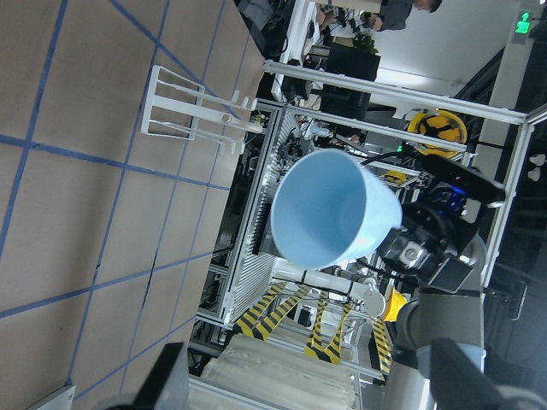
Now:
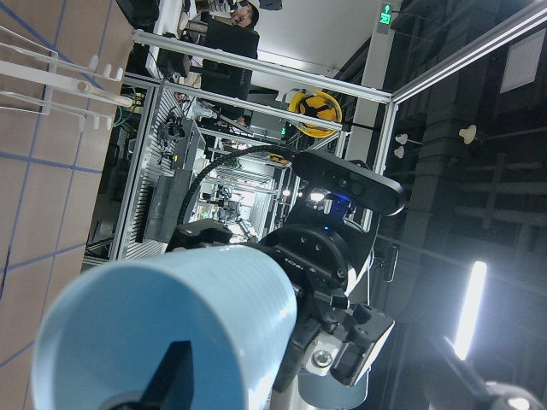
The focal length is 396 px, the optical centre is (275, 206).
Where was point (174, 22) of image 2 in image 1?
[299, 48]
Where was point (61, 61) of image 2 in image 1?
[207, 95]
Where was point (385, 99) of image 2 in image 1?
[518, 120]
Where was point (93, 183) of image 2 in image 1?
[222, 198]
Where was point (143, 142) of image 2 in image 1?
[264, 161]
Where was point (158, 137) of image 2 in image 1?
[278, 157]
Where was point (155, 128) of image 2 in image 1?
[277, 148]
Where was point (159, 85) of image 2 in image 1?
[282, 108]
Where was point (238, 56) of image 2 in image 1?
[357, 80]
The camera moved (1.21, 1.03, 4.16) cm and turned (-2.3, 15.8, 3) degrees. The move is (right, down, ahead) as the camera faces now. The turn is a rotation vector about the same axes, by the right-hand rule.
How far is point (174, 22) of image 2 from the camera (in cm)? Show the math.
Same point in image 1: (299, 48)
Lens distortion: small
With the camera's turn undone = (299, 48) rotated by (2.3, -15.8, -3) degrees = (179, 27)
Parallax in x = 179 - 174 = 5 px, too small to triangulate
Depth by eye ~ 205.2 cm
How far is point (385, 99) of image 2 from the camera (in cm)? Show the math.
Same point in image 1: (518, 120)
Lens distortion: small
With the camera's turn undone = (518, 120) rotated by (2.3, -15.8, -3) degrees = (384, 105)
Parallax in y = 105 - 99 = 6 px, too small to triangulate
Depth by eye ~ 140.3 cm
